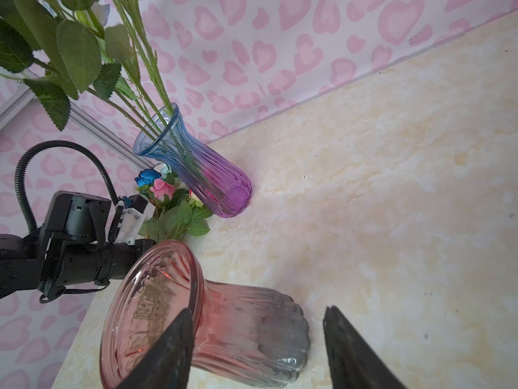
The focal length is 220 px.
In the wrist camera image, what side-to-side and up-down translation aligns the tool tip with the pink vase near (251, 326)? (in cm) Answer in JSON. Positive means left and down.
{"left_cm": 0.4, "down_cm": 11.1}
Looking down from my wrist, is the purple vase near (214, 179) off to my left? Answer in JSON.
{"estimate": true}
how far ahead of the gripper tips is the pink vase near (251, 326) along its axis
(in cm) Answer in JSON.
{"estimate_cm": 7.2}
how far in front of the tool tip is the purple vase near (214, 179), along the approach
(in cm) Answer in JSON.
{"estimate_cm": 31.8}
